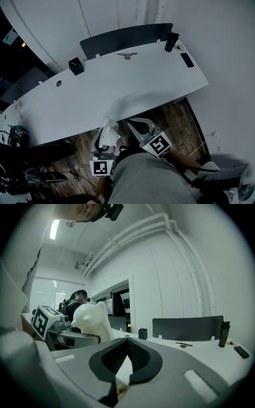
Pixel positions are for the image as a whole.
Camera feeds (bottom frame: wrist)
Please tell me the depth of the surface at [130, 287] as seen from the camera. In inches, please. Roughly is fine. around 45 in
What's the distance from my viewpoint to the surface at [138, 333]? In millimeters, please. around 668 mm
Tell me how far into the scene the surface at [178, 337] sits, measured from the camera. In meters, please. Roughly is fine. around 0.47 m
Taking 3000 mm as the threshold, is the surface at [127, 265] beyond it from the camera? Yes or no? no
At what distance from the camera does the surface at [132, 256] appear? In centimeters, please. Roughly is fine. around 113 cm
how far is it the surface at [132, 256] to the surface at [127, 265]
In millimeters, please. around 248 mm
